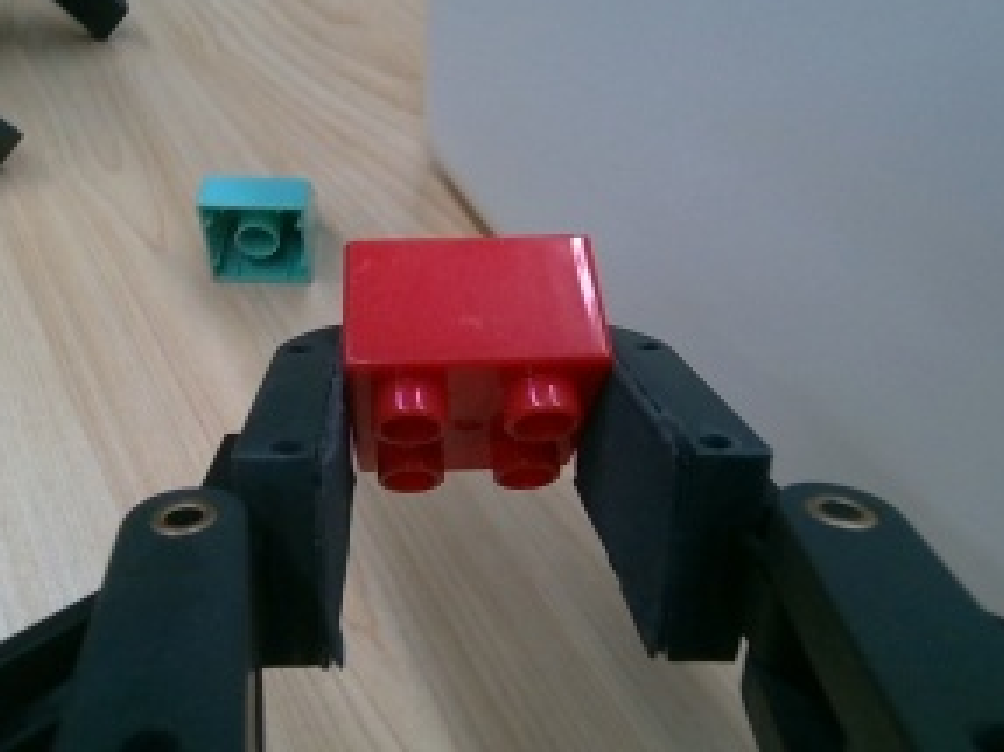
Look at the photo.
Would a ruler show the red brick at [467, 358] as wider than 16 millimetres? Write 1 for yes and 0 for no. 1
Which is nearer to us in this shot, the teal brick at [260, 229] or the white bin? The white bin
